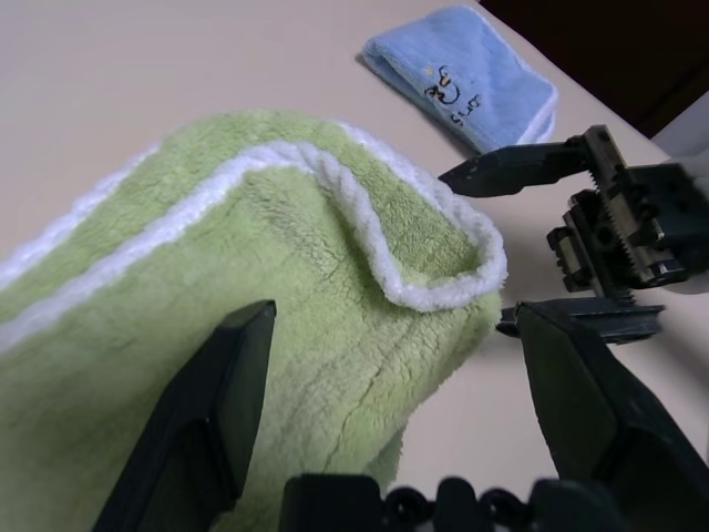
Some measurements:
pixel (x=637, y=406) camera distance (cm) ... 8
depth offset pixel (x=245, y=28) relative to pixel (x=448, y=385) (cm) ... 11
pixel (x=624, y=172) distance from lens (cm) ... 20
pixel (x=650, y=374) distance from pixel (x=245, y=28) (cm) ... 40
camera depth of pixel (x=650, y=374) (cm) ... 30
viewer distance to pixel (x=544, y=198) (cm) ... 38
